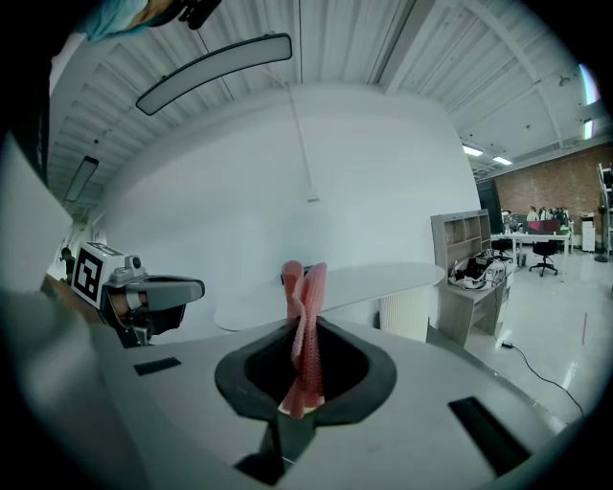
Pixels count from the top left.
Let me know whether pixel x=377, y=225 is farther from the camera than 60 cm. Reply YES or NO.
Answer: YES.
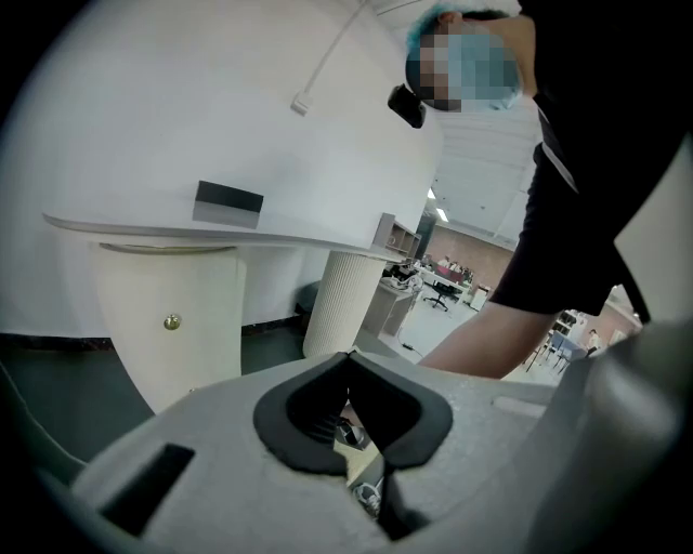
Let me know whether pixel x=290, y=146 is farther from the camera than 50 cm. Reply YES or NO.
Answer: YES.
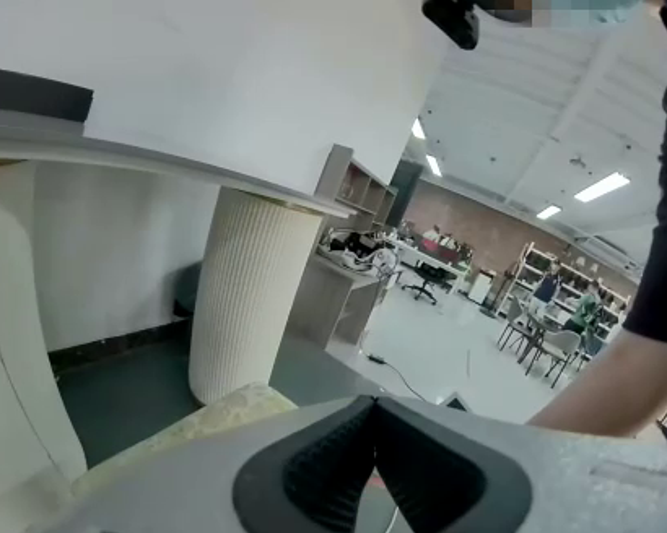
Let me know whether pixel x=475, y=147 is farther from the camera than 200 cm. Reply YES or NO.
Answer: YES.
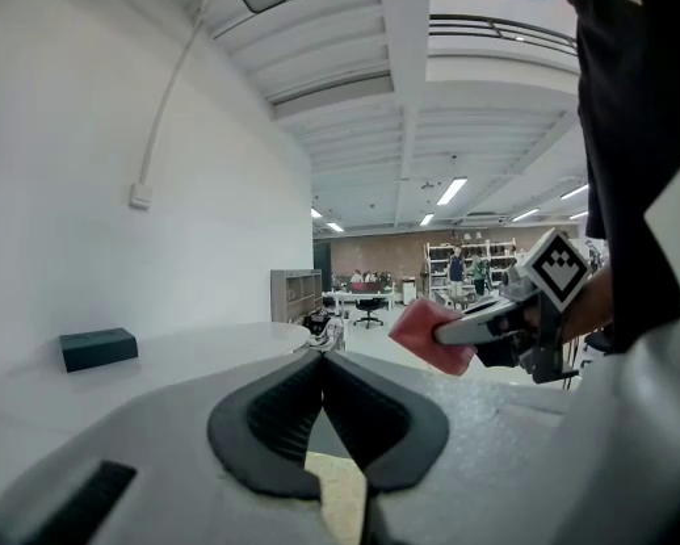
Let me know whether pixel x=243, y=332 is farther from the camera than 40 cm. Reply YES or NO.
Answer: YES.
